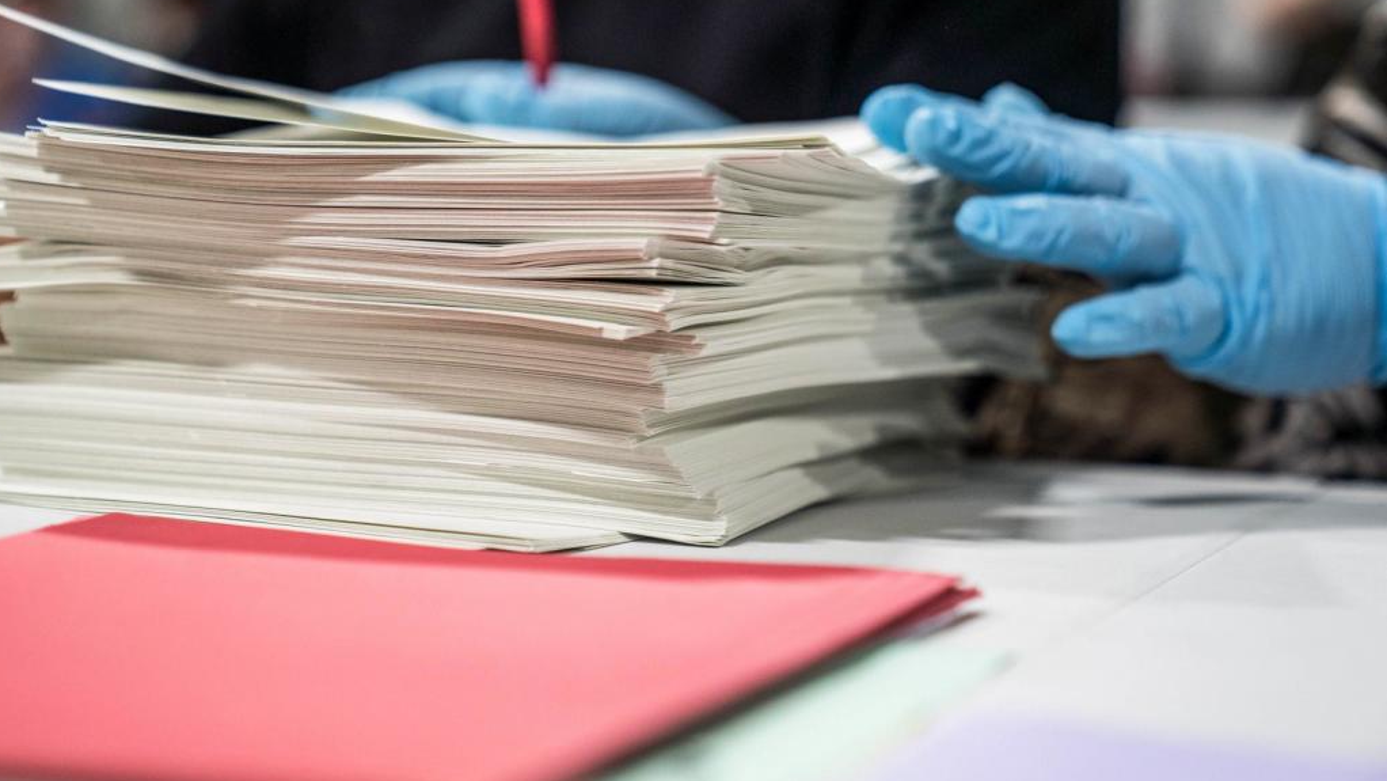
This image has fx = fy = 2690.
the red pen at (535, 14) / the stack of ballot at (455, 319) distance (centimeters): 20.1
pixel (717, 723) / the blue latex glove at (550, 102) distance (centimeters): 43.0
pixel (529, 311) / pixel (793, 333) distance (centimeters): 8.3
the red pen distance from lens (centimeters): 93.5
nearer the camera, the stack of ballot at (455, 319) or the blue latex glove at (550, 102): stack of ballot
pixel (851, 304) distance from viewpoint (centimeters): 81.5
